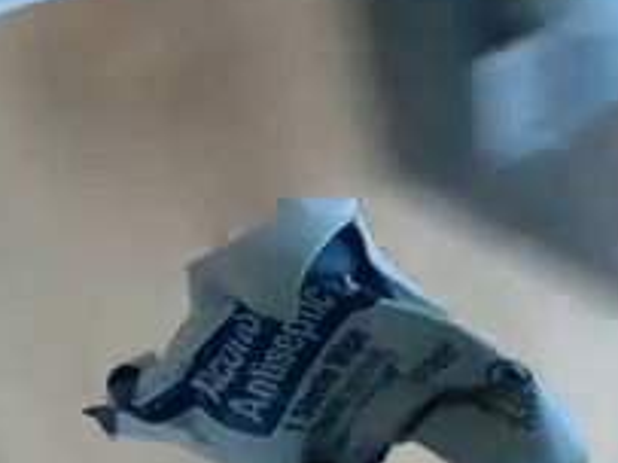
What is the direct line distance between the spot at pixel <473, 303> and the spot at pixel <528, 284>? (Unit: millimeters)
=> 25
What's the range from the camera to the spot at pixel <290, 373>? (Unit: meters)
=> 0.099
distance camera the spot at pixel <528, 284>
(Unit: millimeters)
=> 332
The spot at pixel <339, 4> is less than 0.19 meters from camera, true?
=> no
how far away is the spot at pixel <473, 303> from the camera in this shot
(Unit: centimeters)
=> 31.9
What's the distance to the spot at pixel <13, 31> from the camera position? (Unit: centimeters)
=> 21.3
